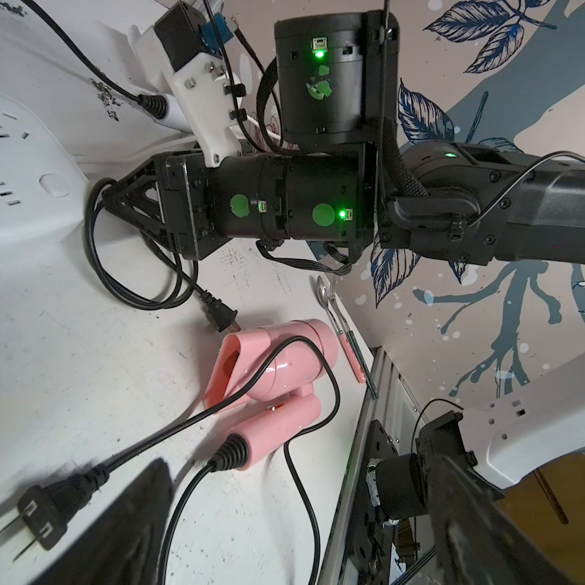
Which way should I jog the tool to line it up with the pink blow dryer, left or right?
=> left
Straight-line distance, gripper fingertips to the black plug near (48, 506) (centimetres)? Round it. Just the number.
=> 15
Give the up/down error between the gripper's forward axis and the power strip, measured in the wrist camera view. Use centimetres. Round it. Just the number. Positive means down.
=> -4
Left or right of the gripper: the power strip?
=> left
